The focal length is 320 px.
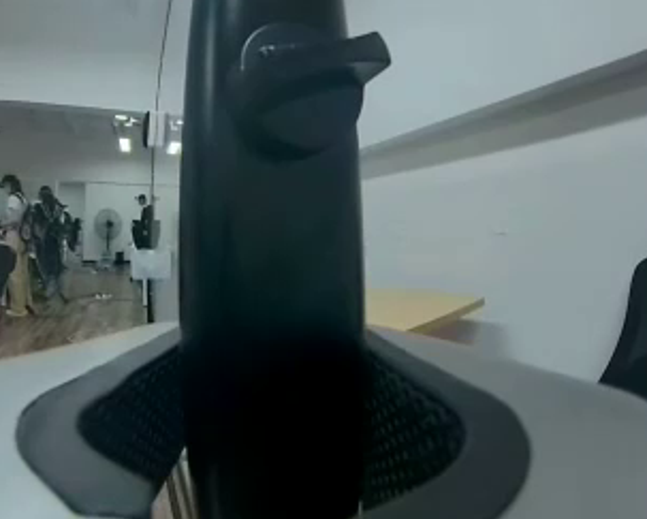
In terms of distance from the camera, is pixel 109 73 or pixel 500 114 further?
pixel 109 73

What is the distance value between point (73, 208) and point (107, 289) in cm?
146.1

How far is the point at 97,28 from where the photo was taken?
2.292m

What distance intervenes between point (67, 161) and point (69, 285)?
201.7cm

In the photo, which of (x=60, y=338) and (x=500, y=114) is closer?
(x=500, y=114)

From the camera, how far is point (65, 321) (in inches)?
112.29

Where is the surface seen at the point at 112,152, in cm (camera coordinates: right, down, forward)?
(-342.2, -158.4, 431.2)

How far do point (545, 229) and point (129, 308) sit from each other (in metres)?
4.062

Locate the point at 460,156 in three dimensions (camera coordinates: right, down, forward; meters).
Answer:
(0.682, -0.469, 1.494)

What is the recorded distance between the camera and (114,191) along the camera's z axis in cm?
443.5

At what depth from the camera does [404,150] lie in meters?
1.781

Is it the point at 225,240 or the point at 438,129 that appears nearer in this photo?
the point at 225,240

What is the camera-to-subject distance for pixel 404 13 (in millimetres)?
1463

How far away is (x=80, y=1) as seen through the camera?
2.022 metres

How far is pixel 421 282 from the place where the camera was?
1.823m

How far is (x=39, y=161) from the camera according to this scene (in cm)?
391.3

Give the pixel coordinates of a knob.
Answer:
[302,84]

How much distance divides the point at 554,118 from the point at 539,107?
81mm

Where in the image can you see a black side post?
(265, 156)
